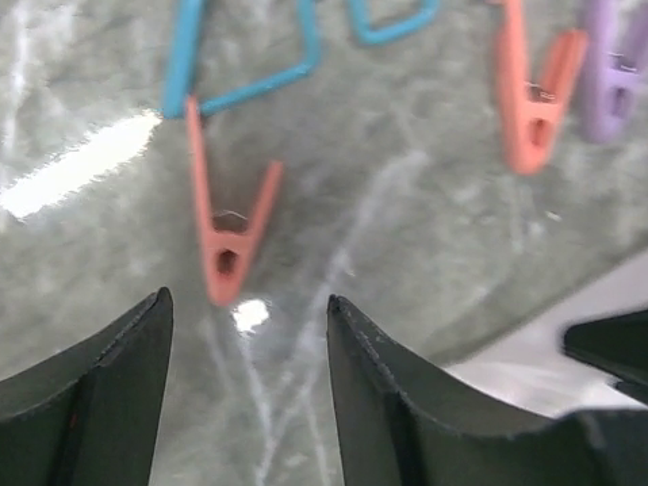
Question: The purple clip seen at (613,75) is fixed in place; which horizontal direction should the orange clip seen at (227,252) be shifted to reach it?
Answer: right

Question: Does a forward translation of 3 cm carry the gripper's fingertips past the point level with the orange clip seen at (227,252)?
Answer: No.

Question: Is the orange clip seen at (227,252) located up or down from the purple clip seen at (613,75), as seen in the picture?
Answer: down

